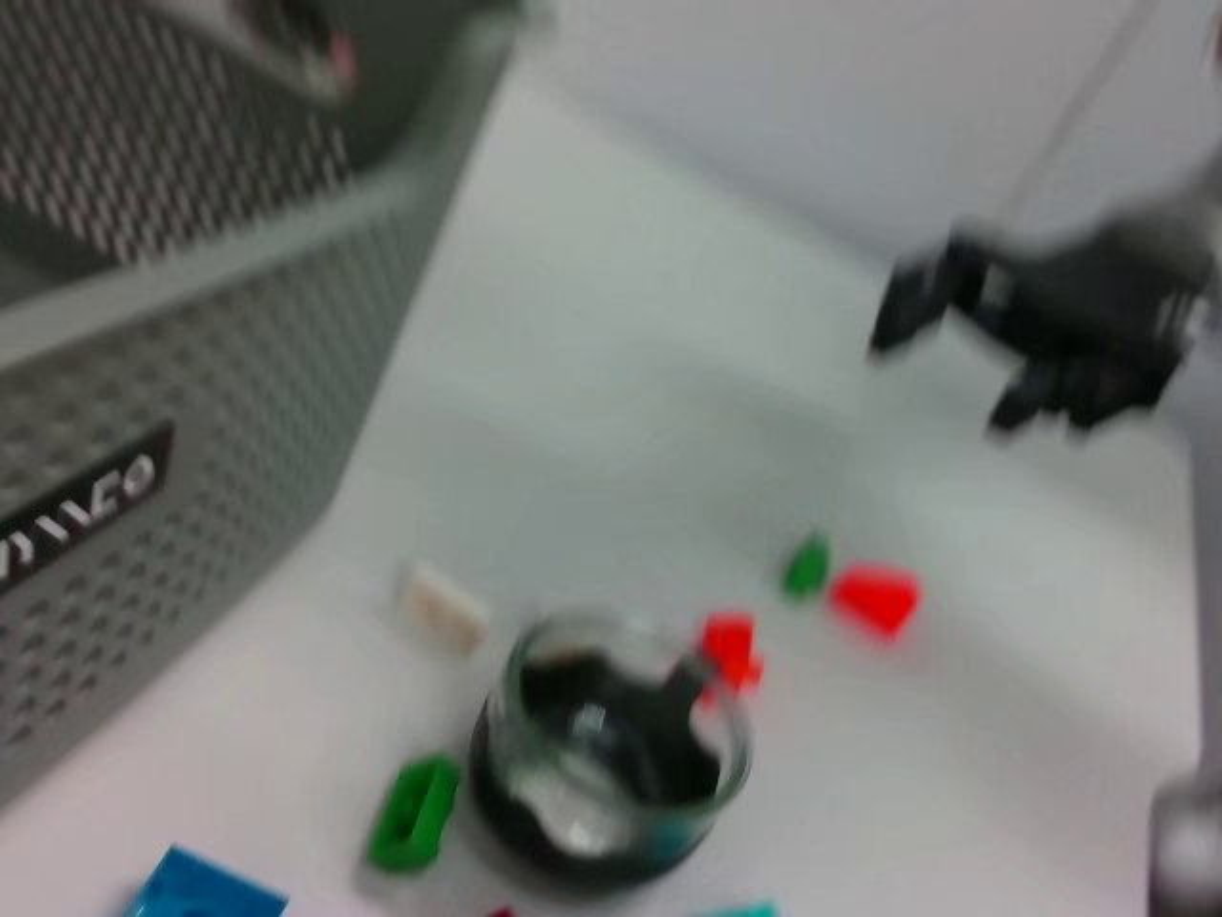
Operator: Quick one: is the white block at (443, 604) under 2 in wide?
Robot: yes
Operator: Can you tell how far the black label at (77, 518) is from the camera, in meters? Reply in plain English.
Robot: Relative to the camera, the black label at (77, 518) sits at a depth of 0.233 m.
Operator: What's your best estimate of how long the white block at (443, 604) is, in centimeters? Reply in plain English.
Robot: Taking its longest dimension, the white block at (443, 604) measures about 3.5 cm.
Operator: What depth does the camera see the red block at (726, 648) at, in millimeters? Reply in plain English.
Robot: Seen from the camera, the red block at (726, 648) lies at a depth of 419 mm.
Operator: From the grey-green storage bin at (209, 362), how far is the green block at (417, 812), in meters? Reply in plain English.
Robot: The distance separating the grey-green storage bin at (209, 362) and the green block at (417, 812) is roughly 0.141 m.
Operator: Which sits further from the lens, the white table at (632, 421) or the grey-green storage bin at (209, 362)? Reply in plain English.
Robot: Between the grey-green storage bin at (209, 362) and the white table at (632, 421), the more distant from the lens is the white table.
